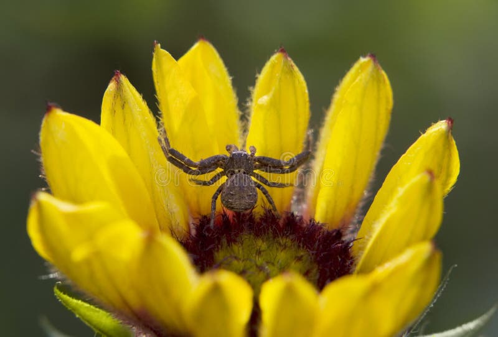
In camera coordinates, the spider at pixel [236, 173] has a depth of 9.7cm.
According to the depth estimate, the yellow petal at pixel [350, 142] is 9.0cm from the camera.
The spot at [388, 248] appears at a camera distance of 8.0cm.
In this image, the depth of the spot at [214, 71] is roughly 9.5cm.
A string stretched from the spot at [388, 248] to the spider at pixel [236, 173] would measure 2.2cm.
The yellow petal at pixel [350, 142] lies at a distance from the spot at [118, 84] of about 2.1cm.
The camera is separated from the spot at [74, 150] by 7.8cm.
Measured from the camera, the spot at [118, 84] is 8.7cm away.
